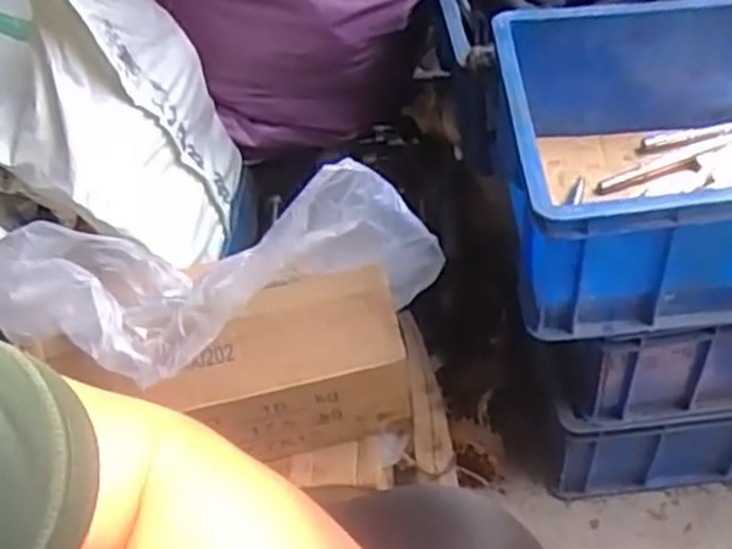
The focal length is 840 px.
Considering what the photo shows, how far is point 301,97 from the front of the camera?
1.05 metres

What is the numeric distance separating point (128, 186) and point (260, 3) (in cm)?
23.9

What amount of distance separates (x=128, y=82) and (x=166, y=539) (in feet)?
2.10

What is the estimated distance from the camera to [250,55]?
39.93 inches

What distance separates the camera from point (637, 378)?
789 millimetres

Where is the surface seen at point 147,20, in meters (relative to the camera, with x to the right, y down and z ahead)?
(-0.227, -0.261, 0.933)

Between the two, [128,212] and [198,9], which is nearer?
[128,212]

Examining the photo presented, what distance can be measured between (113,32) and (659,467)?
0.72 meters

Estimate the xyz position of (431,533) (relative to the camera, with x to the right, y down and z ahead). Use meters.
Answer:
(0.033, 0.129, 0.404)

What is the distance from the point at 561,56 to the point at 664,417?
1.200ft

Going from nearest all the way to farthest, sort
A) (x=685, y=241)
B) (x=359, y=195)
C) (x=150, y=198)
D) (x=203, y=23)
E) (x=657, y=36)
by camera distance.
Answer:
(x=685, y=241) < (x=359, y=195) < (x=657, y=36) < (x=150, y=198) < (x=203, y=23)

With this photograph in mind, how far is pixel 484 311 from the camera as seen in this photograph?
1048 mm

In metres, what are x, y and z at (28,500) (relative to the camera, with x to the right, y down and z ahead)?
(-0.118, 0.079, 0.290)

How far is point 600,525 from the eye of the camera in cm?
88.7

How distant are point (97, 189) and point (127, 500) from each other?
22.99 inches

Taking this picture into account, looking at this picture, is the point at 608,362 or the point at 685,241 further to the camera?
the point at 608,362

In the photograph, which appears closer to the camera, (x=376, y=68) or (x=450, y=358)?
(x=450, y=358)

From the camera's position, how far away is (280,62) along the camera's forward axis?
1.00 m

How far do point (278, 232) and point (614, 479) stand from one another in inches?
18.73

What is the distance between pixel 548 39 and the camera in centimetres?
82.1

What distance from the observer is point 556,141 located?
903mm

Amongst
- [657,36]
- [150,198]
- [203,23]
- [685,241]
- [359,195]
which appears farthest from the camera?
[203,23]

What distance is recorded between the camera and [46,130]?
0.86 metres
